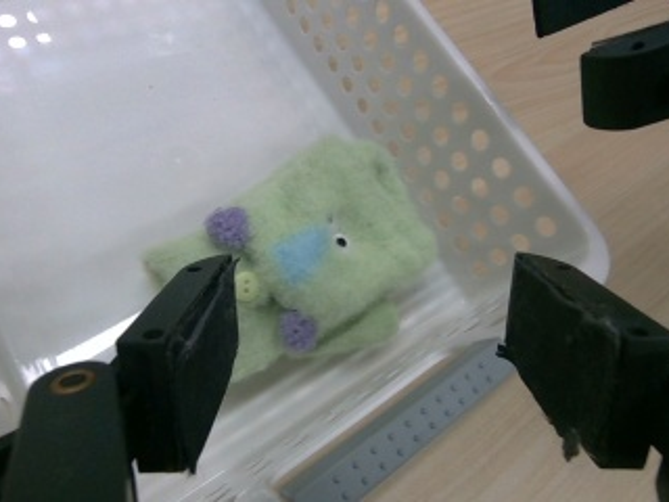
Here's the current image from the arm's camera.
Range to the green felt toy near (314, 256), in cm?
17.1 cm from the camera.
Is the spot at (419, 306) less than 40 cm out from the lens? Return a boolean.
True
Guess how far the spot at (90, 193) is from the lens. Measure in cm.
The camera is 20.6 cm from the spot at (90, 193).
camera to the spot at (272, 185) distance pls
Measure in cm.
About 17.9 cm from the camera.
What is the distance between the camera and the spot at (427, 404), in cm?
It's 12.6 cm away.
In this picture, how far from the camera is the spot at (34, 321), in cm?
Roughly 18.0 cm from the viewpoint.
